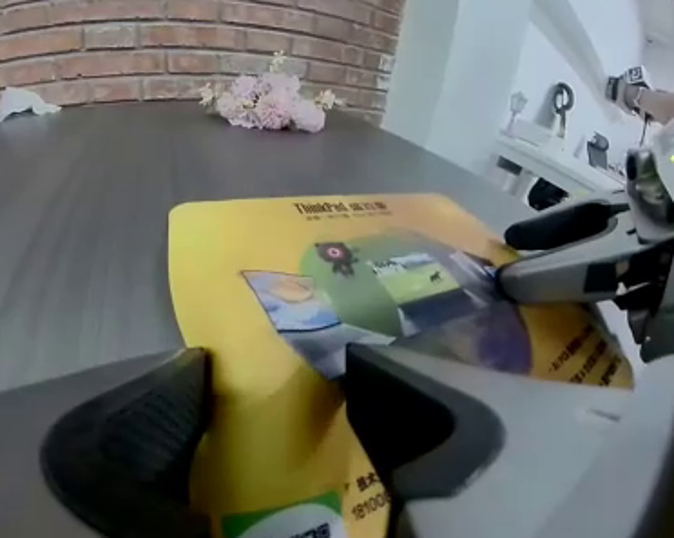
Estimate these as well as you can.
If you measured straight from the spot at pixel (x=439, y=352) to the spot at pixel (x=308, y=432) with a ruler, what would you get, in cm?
That's roughly 8.2 cm.
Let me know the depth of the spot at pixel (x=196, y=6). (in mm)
It's about 354 mm away.
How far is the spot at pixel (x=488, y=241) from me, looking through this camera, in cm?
About 24.7 cm from the camera.
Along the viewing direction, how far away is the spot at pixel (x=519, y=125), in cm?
107.8 cm, roughly.
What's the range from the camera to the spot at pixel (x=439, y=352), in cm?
That's 14.9 cm.
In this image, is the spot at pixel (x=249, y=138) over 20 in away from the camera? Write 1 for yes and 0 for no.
0
